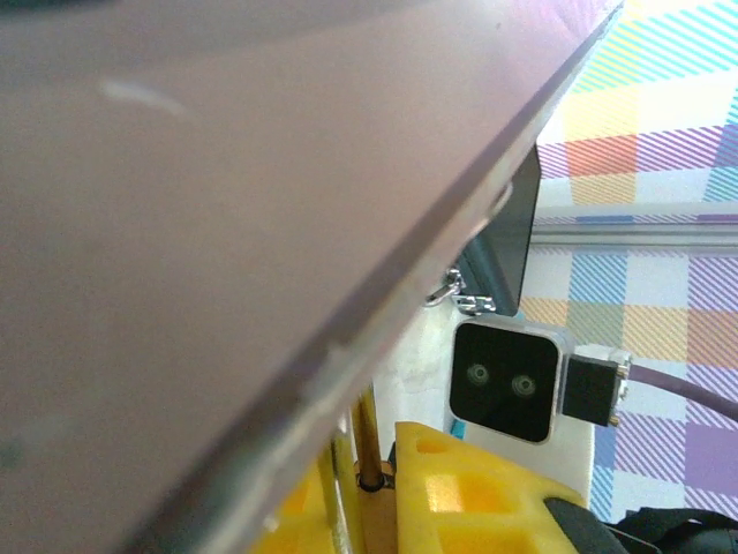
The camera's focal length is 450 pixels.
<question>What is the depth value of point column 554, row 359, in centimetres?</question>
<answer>16.5 cm</answer>
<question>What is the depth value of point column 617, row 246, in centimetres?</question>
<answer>78.6 cm</answer>
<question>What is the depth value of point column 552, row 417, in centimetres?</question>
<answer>16.5 cm</answer>
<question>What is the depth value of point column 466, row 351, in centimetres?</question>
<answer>18.3 cm</answer>
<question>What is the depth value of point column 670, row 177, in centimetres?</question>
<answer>63.4 cm</answer>
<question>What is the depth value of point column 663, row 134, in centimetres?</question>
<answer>56.1 cm</answer>
